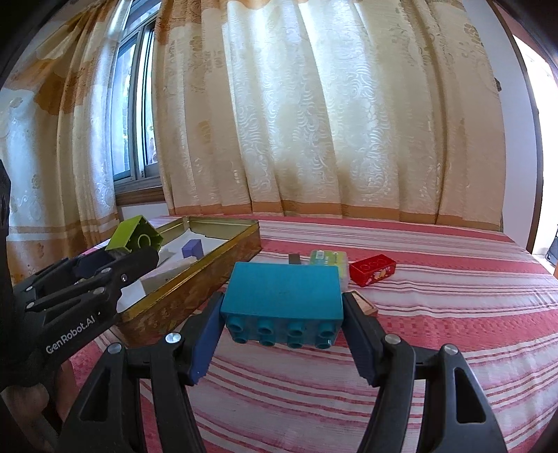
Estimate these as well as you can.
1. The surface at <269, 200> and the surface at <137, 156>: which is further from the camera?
surface at <137, 156>
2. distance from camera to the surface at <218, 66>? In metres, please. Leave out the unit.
0.433
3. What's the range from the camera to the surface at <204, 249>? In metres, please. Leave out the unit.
0.382
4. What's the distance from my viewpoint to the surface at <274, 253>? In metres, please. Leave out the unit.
0.367
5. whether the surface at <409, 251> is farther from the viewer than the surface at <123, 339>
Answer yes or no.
Yes.
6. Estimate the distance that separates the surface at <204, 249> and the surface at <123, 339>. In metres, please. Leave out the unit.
0.243
